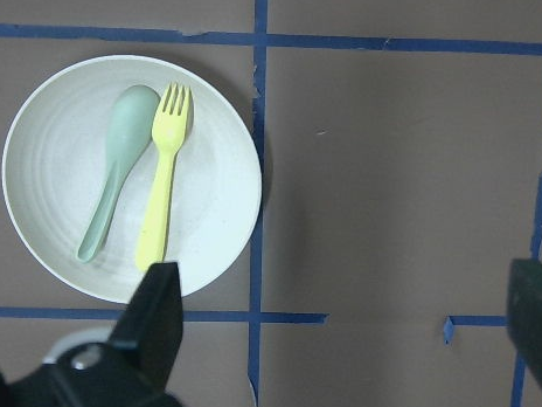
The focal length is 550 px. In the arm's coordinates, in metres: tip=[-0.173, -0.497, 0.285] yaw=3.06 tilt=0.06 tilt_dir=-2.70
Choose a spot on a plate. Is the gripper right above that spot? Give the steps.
Plate: pixel (48, 178)
Spot straight below the gripper: (309, 126)
Offset right in the picture ≈ -0.213 m
Offset up in the picture ≈ -0.038 m
Picture right, in the arm's axes = (cos(yaw), sin(yaw)) = (cos(3.06), sin(3.06)) = (-0.997, 0.082)
Picture up, in the arm's axes = (-sin(yaw), cos(yaw)) = (-0.082, -0.997)
Move = offset right * picture right + offset up * picture up = -0.213 * (-0.997, 0.082) + (-0.038) * (-0.082, -0.997) = (0.215, 0.020) m
New position = tip + move = (-0.173, -0.497) + (0.215, 0.020) = (0.042, -0.477) m
Distance to move = sqrt(0.215^2 + 0.020^2) = 0.216 m
Lined up (within 0.02 m)? 0.216 >= 0.02, so no
